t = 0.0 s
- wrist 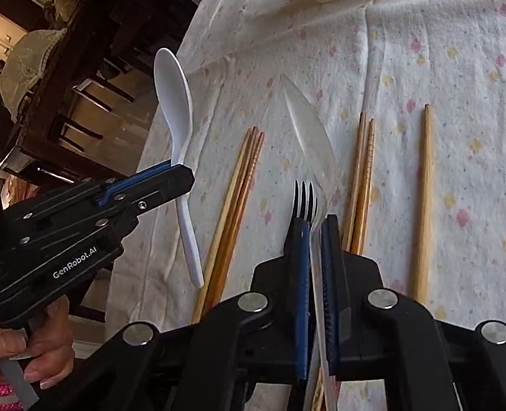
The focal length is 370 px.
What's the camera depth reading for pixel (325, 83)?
27.7 cm.
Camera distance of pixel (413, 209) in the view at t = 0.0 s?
20.0 cm.
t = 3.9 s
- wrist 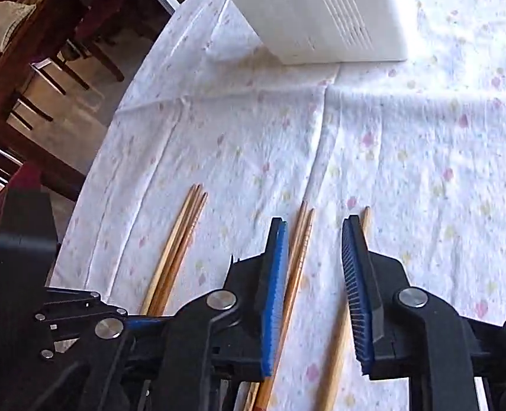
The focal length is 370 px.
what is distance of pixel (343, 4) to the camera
22.7 cm.
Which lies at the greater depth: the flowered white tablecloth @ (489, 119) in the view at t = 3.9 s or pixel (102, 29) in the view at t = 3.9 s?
Pixel (102, 29) in the view at t = 3.9 s.
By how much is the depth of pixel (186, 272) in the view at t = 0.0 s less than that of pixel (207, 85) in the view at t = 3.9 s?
5.8 cm.
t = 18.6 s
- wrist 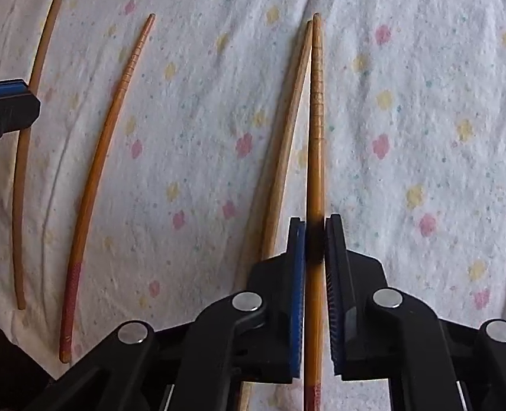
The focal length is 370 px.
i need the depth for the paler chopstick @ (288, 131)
15.0 cm.
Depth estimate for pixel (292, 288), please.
8.8 cm.
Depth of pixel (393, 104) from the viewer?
14.1 cm.
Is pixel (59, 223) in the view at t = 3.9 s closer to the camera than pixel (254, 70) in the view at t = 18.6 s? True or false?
False.
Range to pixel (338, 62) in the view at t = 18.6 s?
14.7 cm.
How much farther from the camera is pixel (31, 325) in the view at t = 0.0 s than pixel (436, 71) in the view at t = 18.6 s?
5.6 cm.
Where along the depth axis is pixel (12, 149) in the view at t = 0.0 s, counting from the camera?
158.0 cm.
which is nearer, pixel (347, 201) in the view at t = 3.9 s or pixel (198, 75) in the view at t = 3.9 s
Pixel (347, 201) in the view at t = 3.9 s.
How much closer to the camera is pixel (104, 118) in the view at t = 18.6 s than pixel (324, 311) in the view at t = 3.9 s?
4.0 cm.
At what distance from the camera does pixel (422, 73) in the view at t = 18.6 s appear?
13.5 cm.
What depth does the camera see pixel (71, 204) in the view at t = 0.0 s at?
22.0 cm.
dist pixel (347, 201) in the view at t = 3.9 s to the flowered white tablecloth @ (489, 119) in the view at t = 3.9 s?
11.7 cm.
